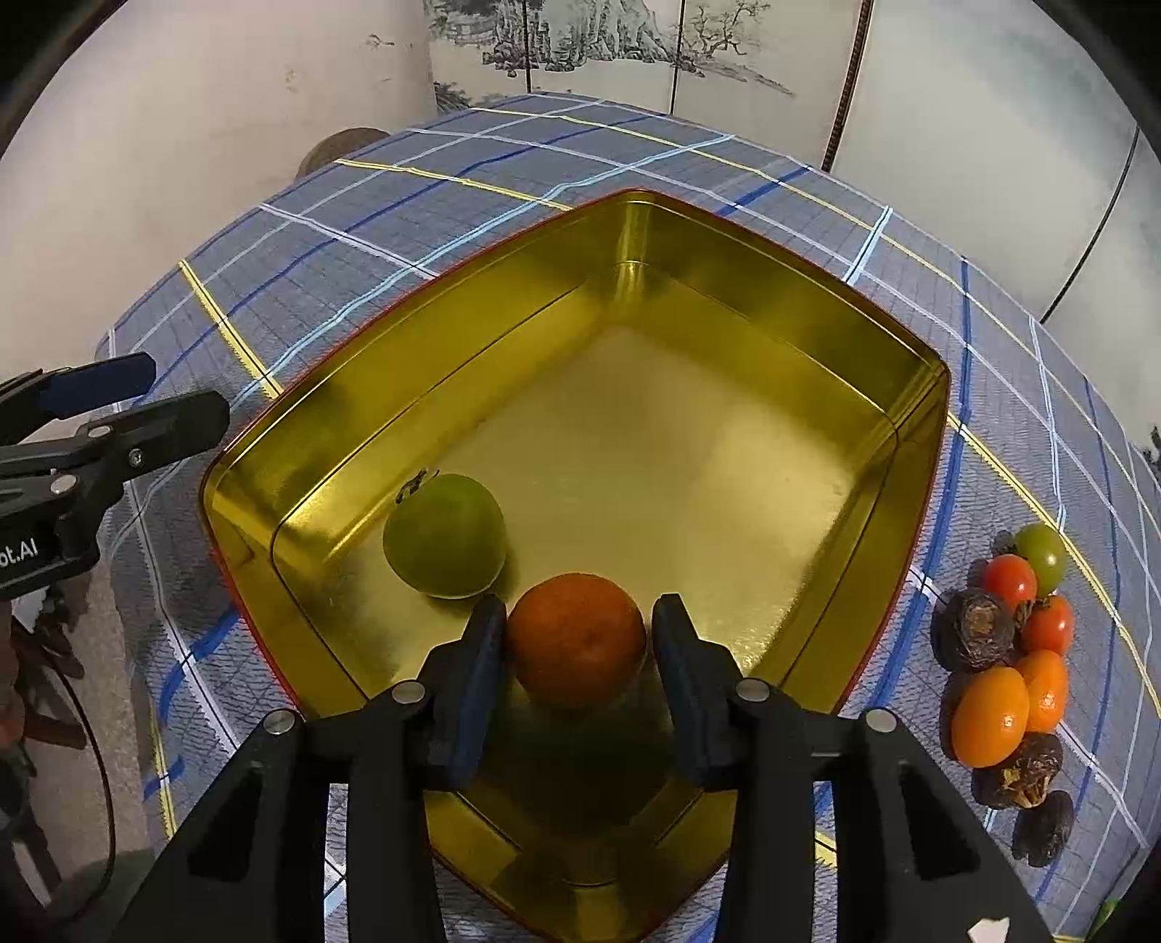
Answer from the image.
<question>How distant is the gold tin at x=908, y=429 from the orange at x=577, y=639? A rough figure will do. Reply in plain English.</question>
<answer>The vector from the orange at x=577, y=639 to the gold tin at x=908, y=429 has a length of 7 inches.</answer>
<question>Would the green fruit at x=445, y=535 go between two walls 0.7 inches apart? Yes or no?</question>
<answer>No</answer>
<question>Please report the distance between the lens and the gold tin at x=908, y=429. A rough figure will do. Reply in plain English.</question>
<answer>In this image, the depth of the gold tin at x=908, y=429 is roughly 6 inches.</answer>
